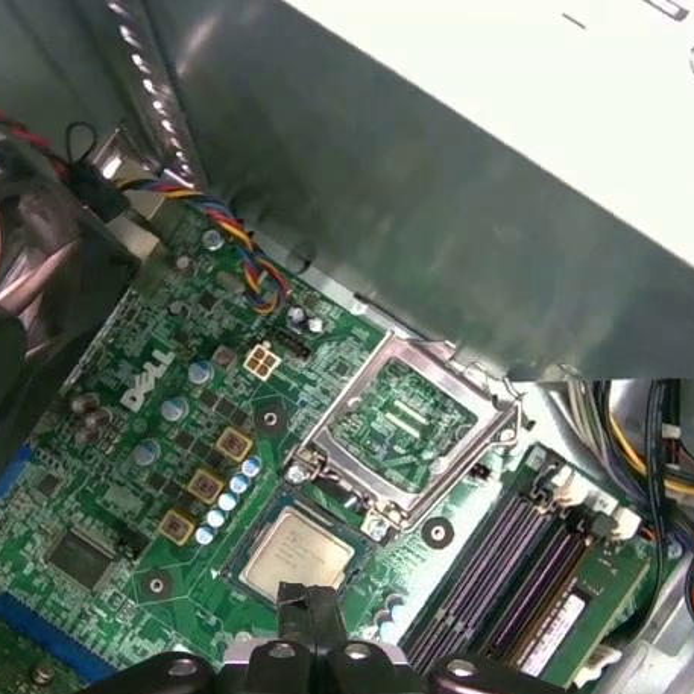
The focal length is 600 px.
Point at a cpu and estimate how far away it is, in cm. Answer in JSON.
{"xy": [299, 552], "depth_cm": 21.7}
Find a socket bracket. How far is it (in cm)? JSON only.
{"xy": [403, 418], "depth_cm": 22.5}
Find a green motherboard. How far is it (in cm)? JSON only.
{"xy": [114, 509], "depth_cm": 22.5}
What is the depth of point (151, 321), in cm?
22.8
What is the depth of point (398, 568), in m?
0.223
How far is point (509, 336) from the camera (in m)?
0.163
